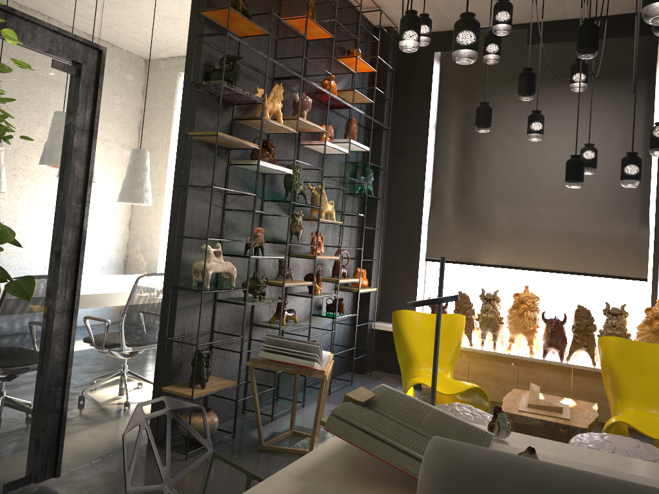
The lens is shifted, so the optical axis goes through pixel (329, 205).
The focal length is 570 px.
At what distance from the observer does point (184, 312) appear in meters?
3.87

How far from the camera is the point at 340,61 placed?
17.0 feet

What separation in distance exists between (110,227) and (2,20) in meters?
2.10

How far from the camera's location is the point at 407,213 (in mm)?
6520

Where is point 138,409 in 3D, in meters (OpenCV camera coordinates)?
(-0.66, 0.71, 1.97)

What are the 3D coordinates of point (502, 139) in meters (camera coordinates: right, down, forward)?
(1.86, -0.71, 6.11)

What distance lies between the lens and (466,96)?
6340 mm

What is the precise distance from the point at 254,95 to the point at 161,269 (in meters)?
1.36

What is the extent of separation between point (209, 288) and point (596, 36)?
2896 mm

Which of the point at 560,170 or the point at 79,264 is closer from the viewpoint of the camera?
the point at 79,264

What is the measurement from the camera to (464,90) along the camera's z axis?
6.36 m

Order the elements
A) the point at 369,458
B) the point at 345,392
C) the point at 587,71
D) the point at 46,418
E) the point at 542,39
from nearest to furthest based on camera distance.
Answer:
the point at 369,458 → the point at 46,418 → the point at 587,71 → the point at 345,392 → the point at 542,39

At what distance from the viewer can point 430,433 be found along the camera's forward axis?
161 centimetres

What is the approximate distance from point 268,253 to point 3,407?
2.31m

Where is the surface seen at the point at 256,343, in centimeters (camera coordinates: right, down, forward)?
(-60, 113, 467)

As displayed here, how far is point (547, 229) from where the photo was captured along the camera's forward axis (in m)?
5.83

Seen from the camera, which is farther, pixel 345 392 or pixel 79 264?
pixel 345 392

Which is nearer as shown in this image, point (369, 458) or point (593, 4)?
point (369, 458)

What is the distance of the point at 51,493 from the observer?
9.83 feet

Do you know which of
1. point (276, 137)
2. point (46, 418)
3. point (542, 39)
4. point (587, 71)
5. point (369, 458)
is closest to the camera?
point (369, 458)

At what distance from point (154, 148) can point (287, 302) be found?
173cm

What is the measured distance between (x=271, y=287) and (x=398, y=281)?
2.11 m

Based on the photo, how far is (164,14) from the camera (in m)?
3.67
